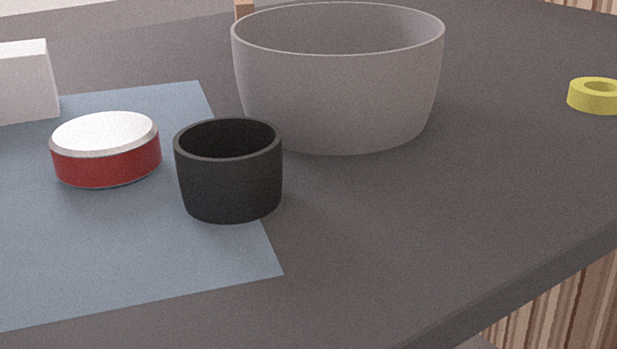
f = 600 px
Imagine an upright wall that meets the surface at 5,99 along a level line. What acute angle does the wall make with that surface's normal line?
Around 90 degrees

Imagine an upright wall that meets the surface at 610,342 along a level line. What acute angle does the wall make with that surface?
Around 0 degrees

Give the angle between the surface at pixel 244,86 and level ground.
Around 85 degrees

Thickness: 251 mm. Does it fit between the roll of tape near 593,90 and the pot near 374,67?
No

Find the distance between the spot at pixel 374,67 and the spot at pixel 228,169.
Around 151 mm

